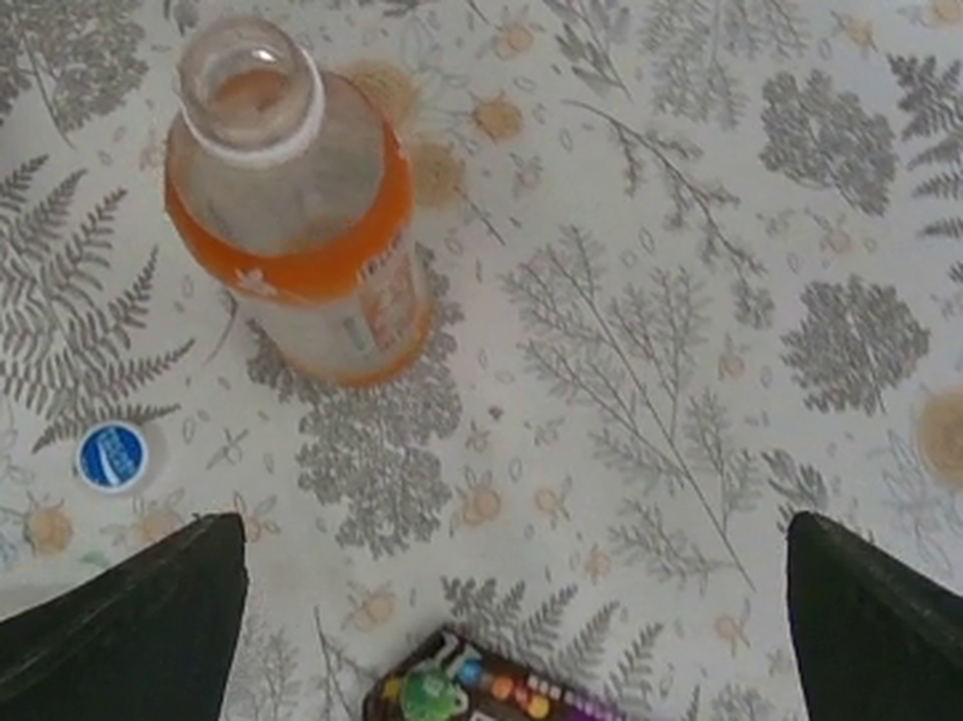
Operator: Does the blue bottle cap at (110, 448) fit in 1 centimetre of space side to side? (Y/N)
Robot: N
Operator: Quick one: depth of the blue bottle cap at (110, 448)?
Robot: Looks like 40.8 centimetres.
